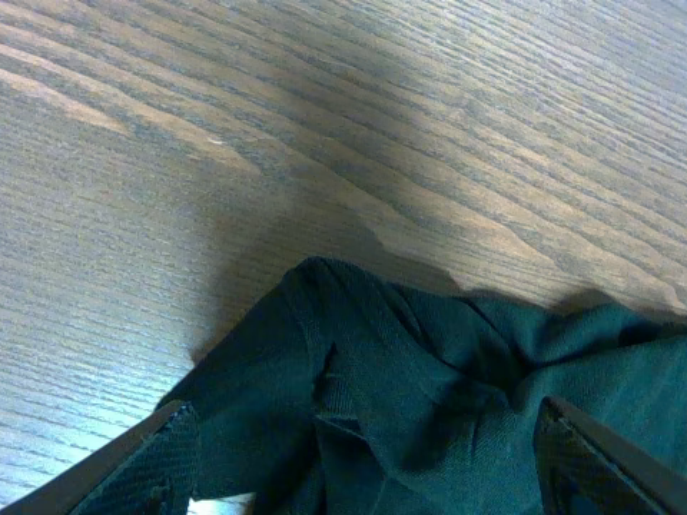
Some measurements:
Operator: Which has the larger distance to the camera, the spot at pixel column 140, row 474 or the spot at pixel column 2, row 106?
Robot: the spot at pixel column 2, row 106
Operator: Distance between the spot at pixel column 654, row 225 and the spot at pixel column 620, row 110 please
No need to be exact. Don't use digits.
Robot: three inches
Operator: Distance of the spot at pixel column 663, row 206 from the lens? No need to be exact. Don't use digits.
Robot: ten inches
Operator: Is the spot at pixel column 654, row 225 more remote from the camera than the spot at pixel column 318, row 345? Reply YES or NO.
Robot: YES
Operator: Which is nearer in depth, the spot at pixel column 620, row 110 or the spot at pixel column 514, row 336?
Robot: the spot at pixel column 514, row 336
